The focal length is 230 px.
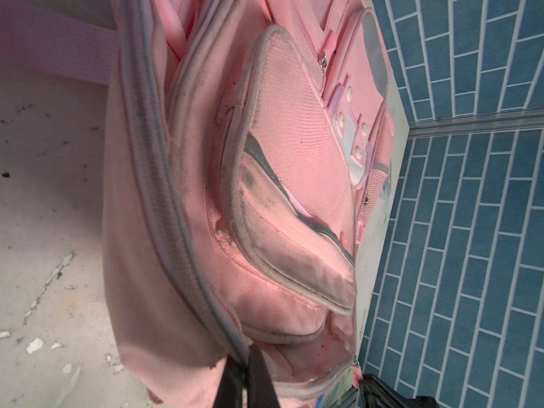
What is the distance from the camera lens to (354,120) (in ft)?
0.980

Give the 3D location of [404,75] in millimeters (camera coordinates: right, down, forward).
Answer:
(304, -279, 611)

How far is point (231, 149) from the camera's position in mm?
128

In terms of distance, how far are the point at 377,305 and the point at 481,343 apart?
222 mm

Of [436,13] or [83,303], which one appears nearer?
[83,303]

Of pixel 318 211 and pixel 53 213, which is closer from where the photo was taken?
pixel 53 213

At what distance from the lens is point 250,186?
138 mm

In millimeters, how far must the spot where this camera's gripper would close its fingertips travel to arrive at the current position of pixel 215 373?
14

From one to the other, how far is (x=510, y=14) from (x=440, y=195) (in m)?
0.382

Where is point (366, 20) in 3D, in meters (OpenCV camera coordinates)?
(0.100, -0.187, 0.284)

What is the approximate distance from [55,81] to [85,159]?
0.039 m

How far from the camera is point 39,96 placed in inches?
4.29

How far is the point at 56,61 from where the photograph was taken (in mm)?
114

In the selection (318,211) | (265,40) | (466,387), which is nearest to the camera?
(265,40)

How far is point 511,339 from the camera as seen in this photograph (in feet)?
1.846

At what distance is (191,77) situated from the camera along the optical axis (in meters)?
0.122

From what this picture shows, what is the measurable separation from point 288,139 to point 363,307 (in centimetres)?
59.2

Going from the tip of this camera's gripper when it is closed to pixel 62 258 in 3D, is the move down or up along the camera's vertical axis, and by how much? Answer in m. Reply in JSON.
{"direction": "up", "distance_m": 0.028}

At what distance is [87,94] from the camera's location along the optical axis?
0.411 feet

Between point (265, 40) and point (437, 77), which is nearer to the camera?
point (265, 40)

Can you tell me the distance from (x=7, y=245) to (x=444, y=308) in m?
0.822

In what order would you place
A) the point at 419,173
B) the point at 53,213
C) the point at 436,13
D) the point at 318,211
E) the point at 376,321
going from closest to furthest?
the point at 53,213 → the point at 318,211 → the point at 436,13 → the point at 376,321 → the point at 419,173

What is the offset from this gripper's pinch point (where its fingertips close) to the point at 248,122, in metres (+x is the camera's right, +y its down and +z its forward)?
(-0.002, -0.101, 0.045)

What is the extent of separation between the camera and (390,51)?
1.820 feet

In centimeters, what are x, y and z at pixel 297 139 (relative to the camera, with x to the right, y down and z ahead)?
(1.7, -4.5, 18.2)

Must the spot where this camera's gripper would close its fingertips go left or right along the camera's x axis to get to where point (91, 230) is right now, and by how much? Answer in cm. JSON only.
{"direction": "left", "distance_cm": 10.2}

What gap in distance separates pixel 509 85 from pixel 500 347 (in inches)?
21.20
